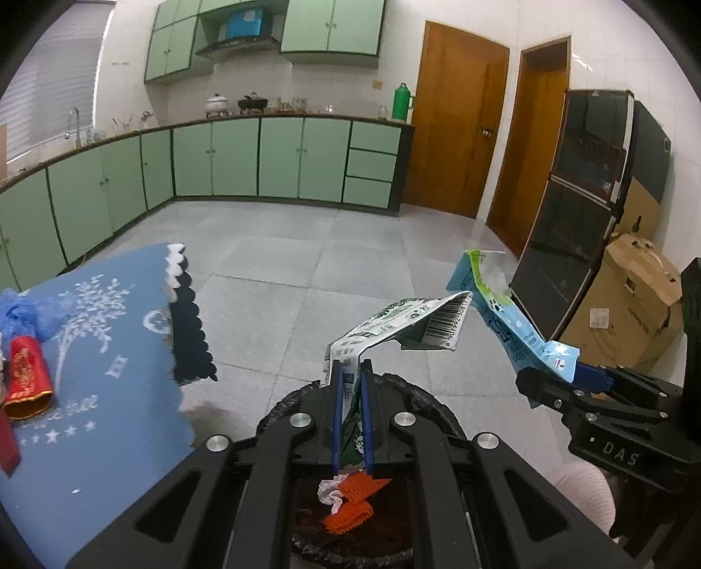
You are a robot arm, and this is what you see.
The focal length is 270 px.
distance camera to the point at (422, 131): 2.1 meters
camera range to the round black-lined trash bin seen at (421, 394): 0.4 meters
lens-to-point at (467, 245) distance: 1.8 meters
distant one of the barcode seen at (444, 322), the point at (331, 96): The point at (331, 96)
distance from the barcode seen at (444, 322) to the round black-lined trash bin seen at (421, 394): 0.3 meters
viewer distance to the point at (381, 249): 1.6 meters
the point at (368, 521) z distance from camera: 0.4 meters
